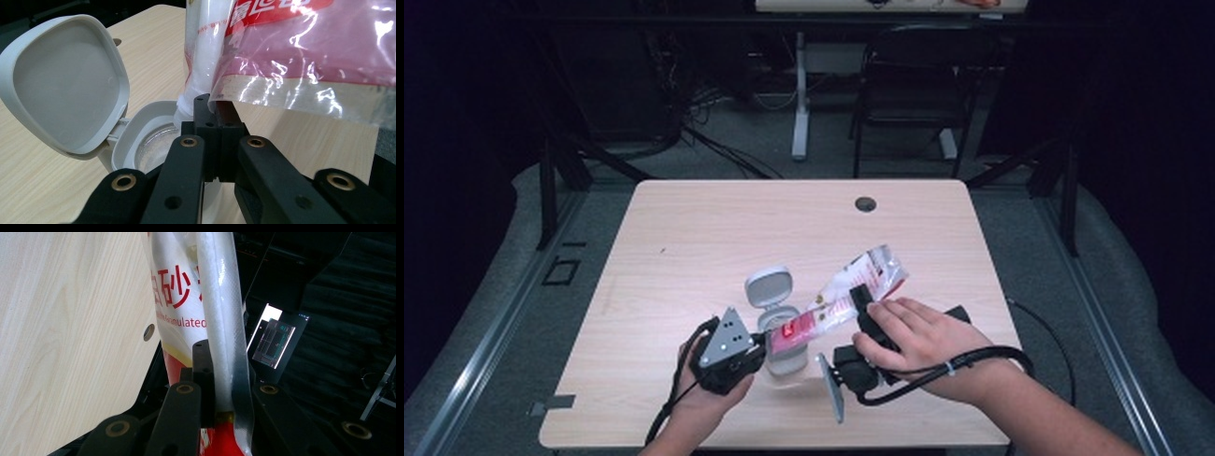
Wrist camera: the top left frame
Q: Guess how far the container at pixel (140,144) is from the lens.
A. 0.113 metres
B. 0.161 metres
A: B
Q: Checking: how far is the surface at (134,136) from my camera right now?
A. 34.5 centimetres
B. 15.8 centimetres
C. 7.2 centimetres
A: B
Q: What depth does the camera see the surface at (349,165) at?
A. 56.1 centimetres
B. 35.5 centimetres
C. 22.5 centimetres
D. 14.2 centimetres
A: C
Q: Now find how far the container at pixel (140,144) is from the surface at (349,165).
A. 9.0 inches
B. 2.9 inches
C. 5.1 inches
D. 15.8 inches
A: A
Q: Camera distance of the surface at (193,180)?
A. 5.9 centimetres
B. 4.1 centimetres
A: A
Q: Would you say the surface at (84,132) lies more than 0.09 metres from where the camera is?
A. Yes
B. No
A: A
